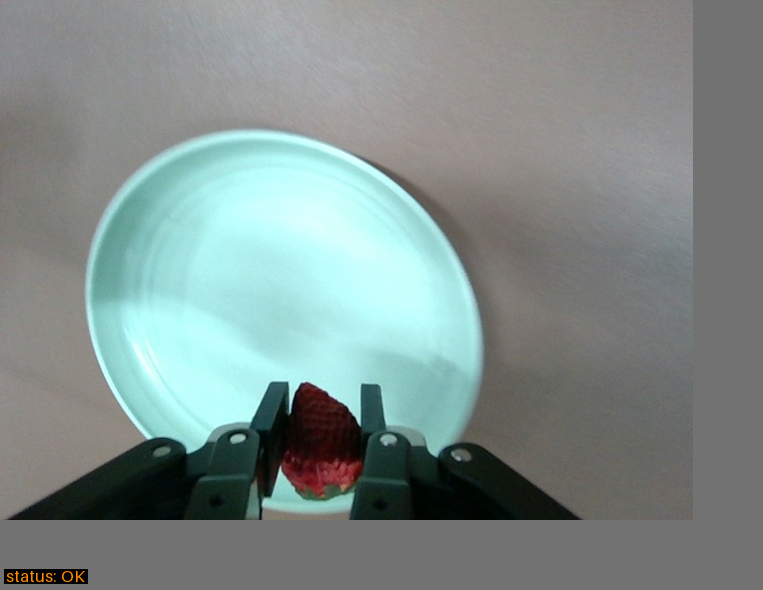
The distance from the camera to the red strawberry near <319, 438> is 14.5 cm.
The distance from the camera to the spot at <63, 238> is 23.8 cm.
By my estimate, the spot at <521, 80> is 17.3 cm from the camera.
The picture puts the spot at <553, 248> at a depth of 19.0 cm.
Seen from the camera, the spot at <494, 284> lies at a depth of 19.9 cm.
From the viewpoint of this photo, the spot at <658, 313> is 18.9 cm away.
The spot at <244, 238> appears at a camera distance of 21.3 cm.
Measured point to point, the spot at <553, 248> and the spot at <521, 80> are 7.4 cm apart.
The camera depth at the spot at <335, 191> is 19.5 cm.
